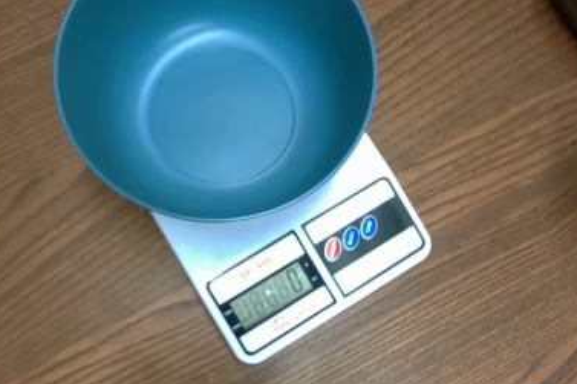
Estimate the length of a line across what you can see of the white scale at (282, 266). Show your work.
Actual span ≈ 15.1 cm
Opposite edges: (199, 293), (395, 179)
Span in pixels = √((395 − 199)² + (293 − 179)²) = 227 px
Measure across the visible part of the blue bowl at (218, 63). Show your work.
Actual span ≈ 16.3 cm
Opposite edges: (57, 97), (374, 97)
Span in pixels = 374 − 57 = 317 px
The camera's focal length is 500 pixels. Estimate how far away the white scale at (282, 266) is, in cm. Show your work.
Depth = focal length × actual span / span in pixels = 500 × 15.1 / 227 = 33.3 cm
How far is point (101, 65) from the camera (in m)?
0.29
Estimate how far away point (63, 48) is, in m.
0.26
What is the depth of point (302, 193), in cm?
26.6
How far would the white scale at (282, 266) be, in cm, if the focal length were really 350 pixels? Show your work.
Depth = focal length × actual span / span in pixels = 350 × 15.1 / 227 = 23.3 cm
